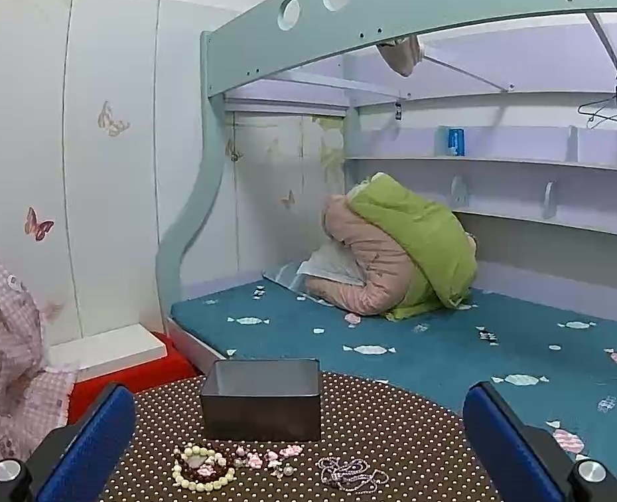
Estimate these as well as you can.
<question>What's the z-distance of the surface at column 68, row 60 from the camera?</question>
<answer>1303 mm</answer>
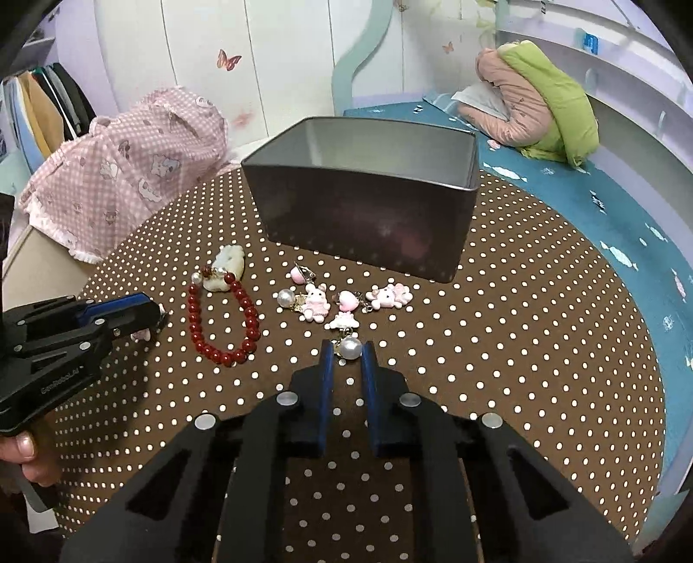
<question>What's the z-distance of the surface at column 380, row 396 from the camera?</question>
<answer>79 mm</answer>
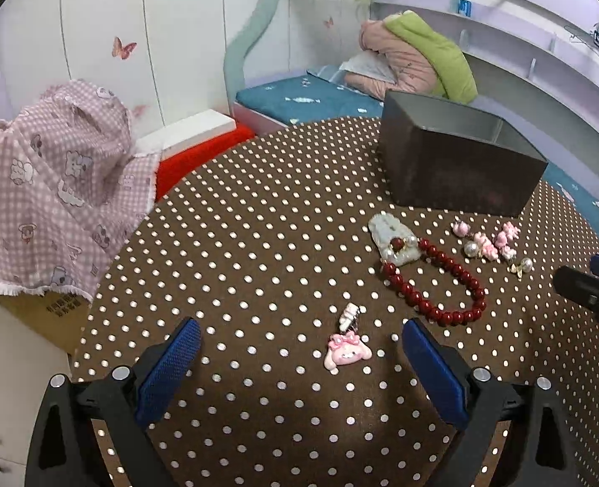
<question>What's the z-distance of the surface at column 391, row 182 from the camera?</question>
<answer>203 mm</answer>
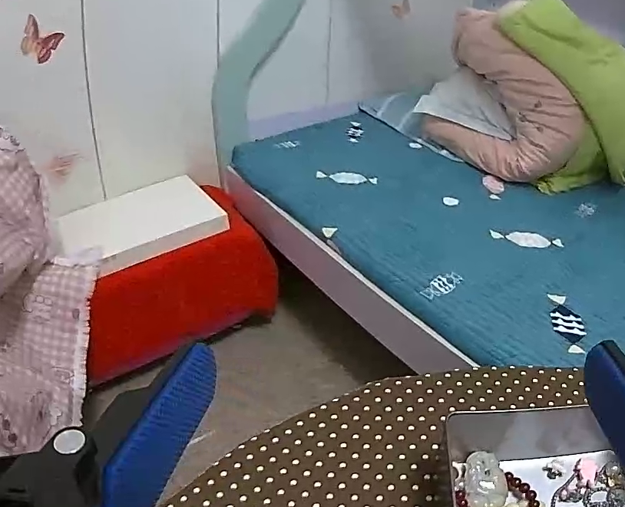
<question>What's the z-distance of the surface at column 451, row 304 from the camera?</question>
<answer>855 mm</answer>
